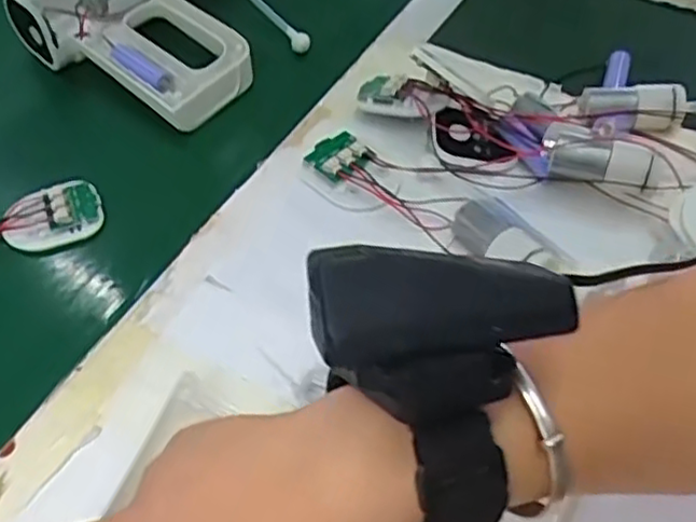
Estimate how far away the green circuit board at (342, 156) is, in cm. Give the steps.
Edge pixels: (356, 137), (322, 174)
Actual size: about 3.0 cm
Size in pixels = sqrt((356 - 322)^2 + (174 - 137)^2) = 50 px
Focal length: about 740 px
Distance = focal length * actual size / size in pixels = 740 * 3.0 / 50 = 44.4 cm
